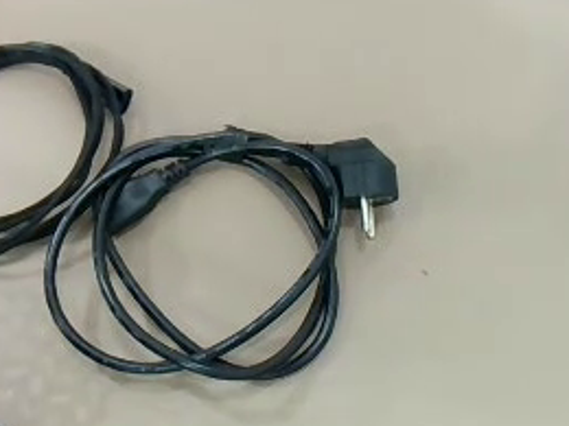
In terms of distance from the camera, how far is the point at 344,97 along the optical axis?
49.2cm

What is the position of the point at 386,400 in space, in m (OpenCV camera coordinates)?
(0.053, 0.096, 0.397)

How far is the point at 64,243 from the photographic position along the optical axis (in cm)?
45.4

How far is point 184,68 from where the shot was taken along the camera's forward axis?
0.512m

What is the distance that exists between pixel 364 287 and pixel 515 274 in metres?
0.086

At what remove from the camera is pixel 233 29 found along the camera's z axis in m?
0.526

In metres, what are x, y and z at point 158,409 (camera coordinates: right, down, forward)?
(-0.066, 0.102, 0.401)

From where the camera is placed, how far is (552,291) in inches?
16.58

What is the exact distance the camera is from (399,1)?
531 millimetres

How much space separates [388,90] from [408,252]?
113 millimetres

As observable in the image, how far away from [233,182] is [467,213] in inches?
5.41

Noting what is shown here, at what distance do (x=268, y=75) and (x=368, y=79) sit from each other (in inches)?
2.52

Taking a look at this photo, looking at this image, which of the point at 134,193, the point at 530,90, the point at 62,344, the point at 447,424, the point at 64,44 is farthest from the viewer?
the point at 64,44

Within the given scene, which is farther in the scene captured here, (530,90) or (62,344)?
(530,90)

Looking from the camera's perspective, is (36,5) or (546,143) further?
(36,5)

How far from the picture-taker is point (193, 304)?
429 mm

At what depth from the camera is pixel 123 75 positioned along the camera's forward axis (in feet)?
1.682
